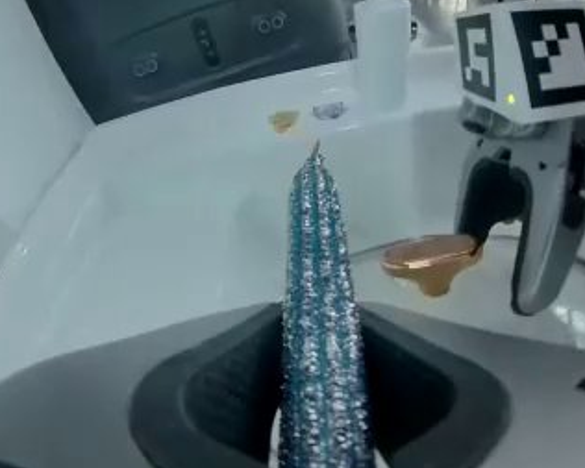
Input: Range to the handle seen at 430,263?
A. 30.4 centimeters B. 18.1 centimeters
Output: B
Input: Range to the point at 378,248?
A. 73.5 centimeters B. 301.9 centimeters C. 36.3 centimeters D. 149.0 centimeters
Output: C
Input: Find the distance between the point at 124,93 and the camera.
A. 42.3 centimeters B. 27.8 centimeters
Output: A
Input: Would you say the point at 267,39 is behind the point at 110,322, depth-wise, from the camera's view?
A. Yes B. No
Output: A
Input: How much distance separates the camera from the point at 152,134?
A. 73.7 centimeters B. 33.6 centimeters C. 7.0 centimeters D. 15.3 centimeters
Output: B
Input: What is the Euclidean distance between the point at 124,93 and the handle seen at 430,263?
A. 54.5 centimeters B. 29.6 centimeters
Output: A
